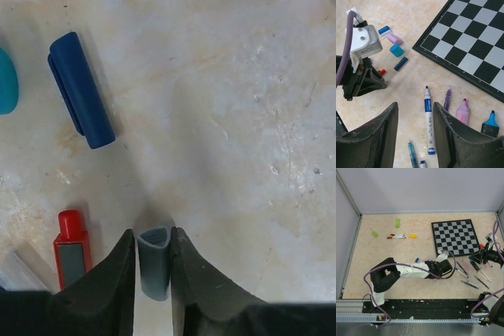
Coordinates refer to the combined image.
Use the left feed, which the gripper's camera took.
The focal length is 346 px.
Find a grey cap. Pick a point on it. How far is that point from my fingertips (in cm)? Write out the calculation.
Where the fingertips would meet: at (155, 236), depth ≈ 14.9 cm
Grey cap: at (155, 271), depth ≈ 12.9 cm
Ahead = object depth - fingertip depth = 12.9 - 14.9 = -2.0 cm
Right of the fingertips ≈ 0.0 cm
Down from the fingertips ≈ 1.1 cm
Total distance = sqrt(ahead^2 + right^2 + down^2) = sqrt((-2.0)^2 + 0.0^2 + 1.1^2) = 2.3 cm
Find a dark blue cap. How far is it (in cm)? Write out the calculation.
Position in the image: (82, 89)
Edge pixels: (59, 39), (99, 147)
Size in pixels = sqrt((99 - 59)^2 + (147 - 39)^2) = 115 px
Real size ≈ 4.1 cm
Depth = focal length * real size / size in pixels = 346 * 4.1 / 115 = 12.3 cm
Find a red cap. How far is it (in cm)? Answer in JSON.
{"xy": [70, 254], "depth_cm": 14.5}
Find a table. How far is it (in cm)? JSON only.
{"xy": [330, 159], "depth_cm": 14.4}
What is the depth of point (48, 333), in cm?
3.2
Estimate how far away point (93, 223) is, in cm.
15.3
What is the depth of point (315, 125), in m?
0.140
